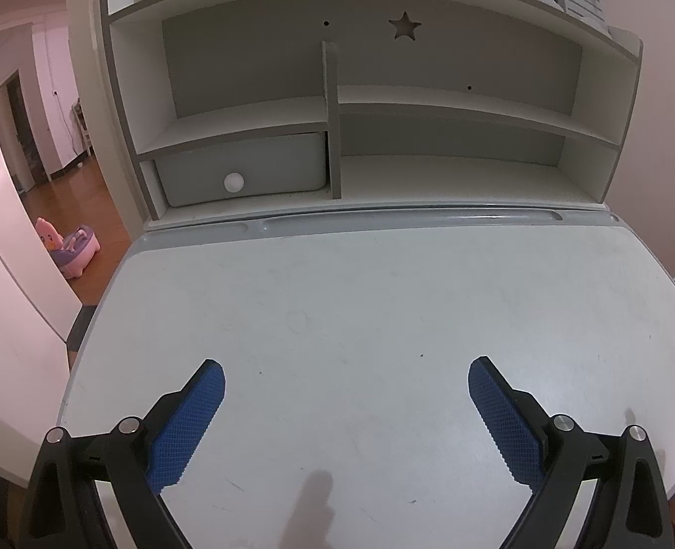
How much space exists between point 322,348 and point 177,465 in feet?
0.55

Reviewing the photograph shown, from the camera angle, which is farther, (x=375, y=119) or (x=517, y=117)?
(x=375, y=119)

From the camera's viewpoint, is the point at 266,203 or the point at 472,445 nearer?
the point at 472,445

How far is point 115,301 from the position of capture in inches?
10.43

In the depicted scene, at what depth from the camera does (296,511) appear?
0.14 metres

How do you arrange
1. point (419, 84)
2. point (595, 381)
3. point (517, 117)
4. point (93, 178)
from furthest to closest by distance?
1. point (93, 178)
2. point (419, 84)
3. point (517, 117)
4. point (595, 381)

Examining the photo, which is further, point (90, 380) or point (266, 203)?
point (266, 203)

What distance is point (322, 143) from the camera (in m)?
0.34

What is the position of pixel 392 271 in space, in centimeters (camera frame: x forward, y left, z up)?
(28.7, -5.2, 0.3)

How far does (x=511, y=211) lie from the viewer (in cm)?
36.6

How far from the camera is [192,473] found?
0.15m

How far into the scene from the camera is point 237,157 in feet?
1.13

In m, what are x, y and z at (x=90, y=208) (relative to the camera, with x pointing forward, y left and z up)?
(1.878, 2.051, 0.556)

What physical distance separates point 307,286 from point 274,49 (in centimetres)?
35.1

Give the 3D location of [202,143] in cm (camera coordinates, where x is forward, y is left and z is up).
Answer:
(31.1, 15.8, 15.4)

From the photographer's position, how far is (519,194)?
0.40 metres

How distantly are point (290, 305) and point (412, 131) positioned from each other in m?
0.37

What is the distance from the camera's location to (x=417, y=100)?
0.32 m

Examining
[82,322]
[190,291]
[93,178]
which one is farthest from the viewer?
[93,178]

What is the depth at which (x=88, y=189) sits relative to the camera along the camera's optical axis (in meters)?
2.14

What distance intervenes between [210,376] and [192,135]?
0.33 metres

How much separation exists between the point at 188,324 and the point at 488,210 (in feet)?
1.25

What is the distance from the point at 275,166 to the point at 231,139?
6.7 cm
